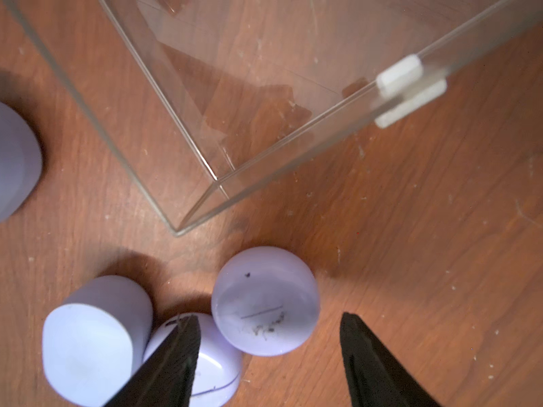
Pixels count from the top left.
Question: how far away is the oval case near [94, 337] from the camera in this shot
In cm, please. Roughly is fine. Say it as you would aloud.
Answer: ten centimetres

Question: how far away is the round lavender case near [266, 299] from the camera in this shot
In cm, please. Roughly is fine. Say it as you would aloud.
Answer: nine centimetres

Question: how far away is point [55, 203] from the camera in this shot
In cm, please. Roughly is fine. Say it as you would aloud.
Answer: eleven centimetres

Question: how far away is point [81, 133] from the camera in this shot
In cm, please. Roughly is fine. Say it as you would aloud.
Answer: ten centimetres

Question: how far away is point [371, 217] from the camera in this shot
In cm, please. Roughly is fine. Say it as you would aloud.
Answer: eleven centimetres

